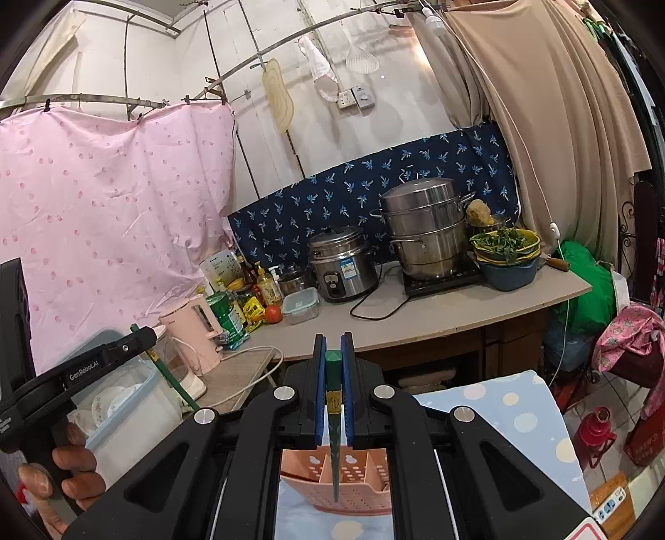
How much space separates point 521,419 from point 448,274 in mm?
571

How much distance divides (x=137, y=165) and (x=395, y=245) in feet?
3.642

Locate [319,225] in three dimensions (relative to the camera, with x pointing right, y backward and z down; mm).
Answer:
(-71, -1228, -258)

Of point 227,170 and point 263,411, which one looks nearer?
point 263,411

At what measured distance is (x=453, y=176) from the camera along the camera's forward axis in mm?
1005

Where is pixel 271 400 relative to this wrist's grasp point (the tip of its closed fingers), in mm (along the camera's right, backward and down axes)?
(-20, 57, 1)

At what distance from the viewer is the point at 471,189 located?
0.977m

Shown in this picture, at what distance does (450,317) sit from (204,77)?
169.1 cm

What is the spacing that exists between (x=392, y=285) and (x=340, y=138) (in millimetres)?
765

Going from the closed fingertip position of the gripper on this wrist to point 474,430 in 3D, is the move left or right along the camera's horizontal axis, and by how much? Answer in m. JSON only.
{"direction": "right", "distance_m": 0.038}

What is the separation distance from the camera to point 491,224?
836 millimetres

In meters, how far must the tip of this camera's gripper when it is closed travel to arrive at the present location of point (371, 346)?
0.604

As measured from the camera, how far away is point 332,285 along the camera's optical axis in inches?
39.03

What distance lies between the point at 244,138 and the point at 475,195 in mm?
1224

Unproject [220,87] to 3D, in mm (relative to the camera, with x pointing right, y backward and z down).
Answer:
(-660, -1076, -1117)

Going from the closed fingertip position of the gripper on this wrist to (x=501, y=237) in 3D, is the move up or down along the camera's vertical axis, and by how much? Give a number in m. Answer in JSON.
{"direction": "up", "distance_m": 0.156}

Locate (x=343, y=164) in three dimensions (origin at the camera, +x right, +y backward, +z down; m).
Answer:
(0.041, -1.085, -0.520)

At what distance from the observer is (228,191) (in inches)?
50.04

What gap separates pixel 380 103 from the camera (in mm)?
1040

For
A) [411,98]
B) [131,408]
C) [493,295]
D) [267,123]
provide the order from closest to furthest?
[131,408] → [493,295] → [411,98] → [267,123]

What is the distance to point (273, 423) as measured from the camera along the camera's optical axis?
2.47 inches

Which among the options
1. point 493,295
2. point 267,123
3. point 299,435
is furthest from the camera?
point 267,123

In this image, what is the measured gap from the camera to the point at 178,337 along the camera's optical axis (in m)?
0.703

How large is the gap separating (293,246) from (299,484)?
1157 mm

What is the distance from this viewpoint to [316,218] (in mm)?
1216

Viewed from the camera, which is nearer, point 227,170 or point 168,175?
point 168,175
